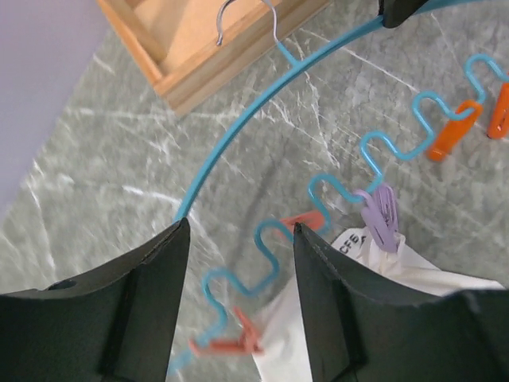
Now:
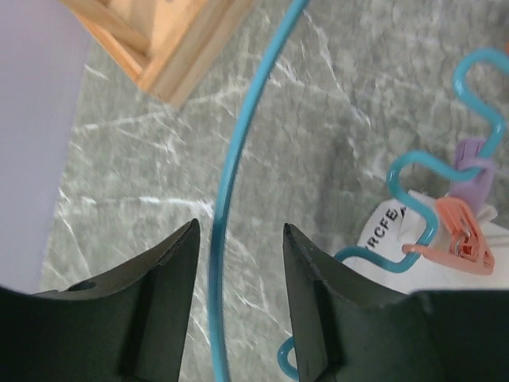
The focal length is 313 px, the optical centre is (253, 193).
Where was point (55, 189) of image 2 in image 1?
[29, 160]
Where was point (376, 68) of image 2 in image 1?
[351, 128]
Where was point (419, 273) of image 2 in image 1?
hidden
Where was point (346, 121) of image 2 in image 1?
[322, 162]
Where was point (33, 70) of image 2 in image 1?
[45, 45]
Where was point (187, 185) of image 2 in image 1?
[173, 184]
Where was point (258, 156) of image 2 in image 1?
[245, 173]
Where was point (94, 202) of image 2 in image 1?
[72, 181]
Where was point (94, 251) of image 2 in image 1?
[60, 227]
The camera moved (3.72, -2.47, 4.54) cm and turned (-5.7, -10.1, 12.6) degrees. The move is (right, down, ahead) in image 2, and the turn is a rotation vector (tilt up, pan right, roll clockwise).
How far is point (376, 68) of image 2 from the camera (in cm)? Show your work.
Same point in image 1: (351, 128)
Lens distortion: small
Without the rotation = (351, 128) rotated by (5.7, 10.1, -12.6) degrees = (397, 60)
Shift in x = 397 - 376 = 21 px
Pixels from centre = 397 - 253 = 144 px
Depth = (focal length × move right - pixels from centre × move ahead) / shift = (313 × 3.72 - 144 × 4.54) / 21 = (1164.36 - 653.76) / 21 = 510.6 / 21 = 24.3 cm
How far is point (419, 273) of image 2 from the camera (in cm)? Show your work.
Same point in image 1: hidden, so can't triangulate
Depth ≈ 21.6 cm
